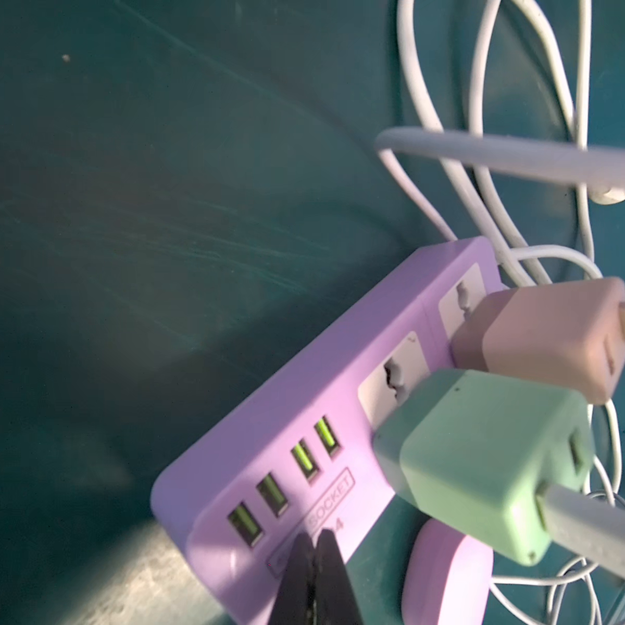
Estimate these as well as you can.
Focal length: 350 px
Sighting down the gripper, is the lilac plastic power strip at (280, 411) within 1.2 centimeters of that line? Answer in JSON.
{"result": false}
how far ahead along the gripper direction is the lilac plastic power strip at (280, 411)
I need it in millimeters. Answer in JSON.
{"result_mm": 20}
